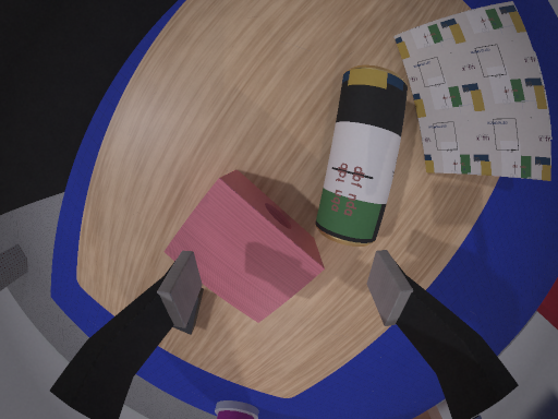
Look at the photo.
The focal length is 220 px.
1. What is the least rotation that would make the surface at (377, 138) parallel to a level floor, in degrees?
5
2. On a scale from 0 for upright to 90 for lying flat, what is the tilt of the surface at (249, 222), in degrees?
90
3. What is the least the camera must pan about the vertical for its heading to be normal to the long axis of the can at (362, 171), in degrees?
80
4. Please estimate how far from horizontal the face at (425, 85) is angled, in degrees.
60
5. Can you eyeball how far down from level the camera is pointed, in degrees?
74
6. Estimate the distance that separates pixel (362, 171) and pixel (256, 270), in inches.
4
